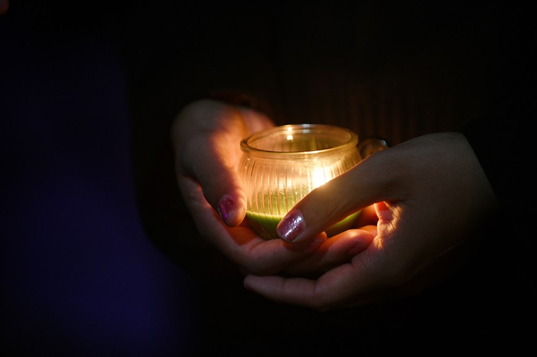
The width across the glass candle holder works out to 64mm.
